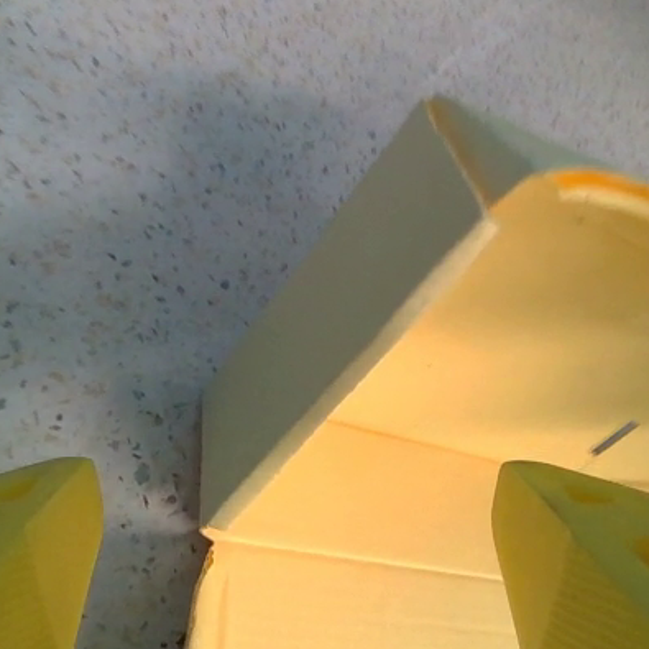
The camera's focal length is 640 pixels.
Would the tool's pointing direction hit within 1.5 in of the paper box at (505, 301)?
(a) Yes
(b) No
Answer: (b)
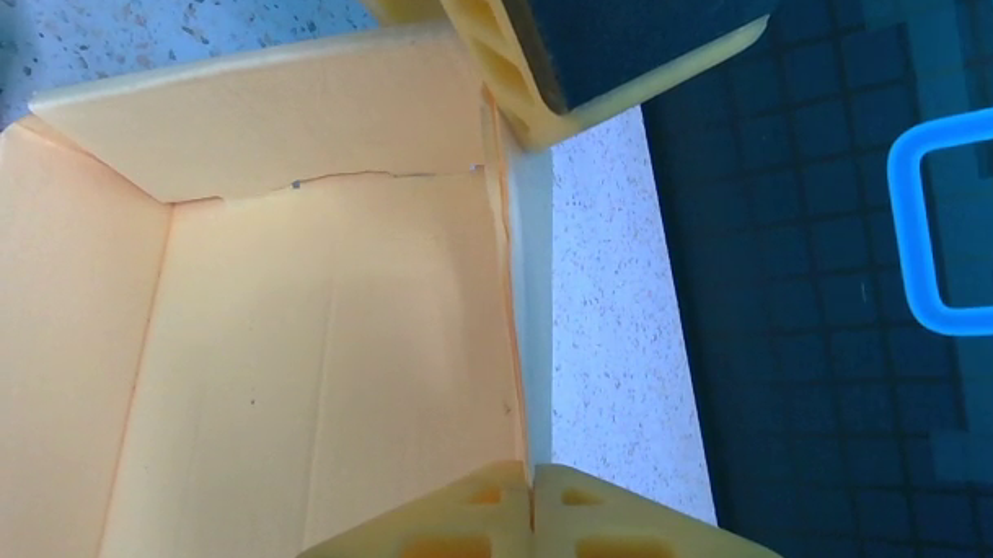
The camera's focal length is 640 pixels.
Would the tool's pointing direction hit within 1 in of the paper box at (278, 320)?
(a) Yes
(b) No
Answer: (b)
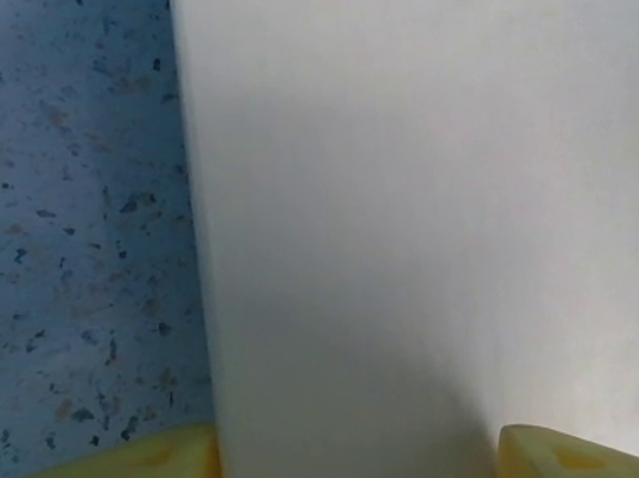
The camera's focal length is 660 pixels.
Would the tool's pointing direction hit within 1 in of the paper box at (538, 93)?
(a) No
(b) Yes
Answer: (a)
